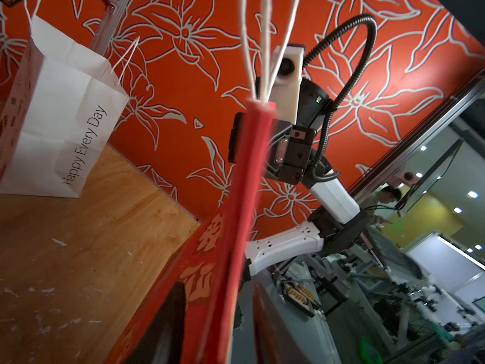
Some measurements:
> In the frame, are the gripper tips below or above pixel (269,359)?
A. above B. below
A
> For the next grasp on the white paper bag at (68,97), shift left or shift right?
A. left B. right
A
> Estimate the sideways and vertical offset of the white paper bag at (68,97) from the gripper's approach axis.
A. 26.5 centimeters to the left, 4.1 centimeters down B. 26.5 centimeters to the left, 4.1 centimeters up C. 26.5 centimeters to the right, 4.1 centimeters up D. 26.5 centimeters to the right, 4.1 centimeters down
B
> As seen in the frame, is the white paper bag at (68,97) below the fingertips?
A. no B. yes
A
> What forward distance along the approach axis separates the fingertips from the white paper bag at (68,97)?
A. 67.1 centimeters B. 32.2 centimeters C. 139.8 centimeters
B
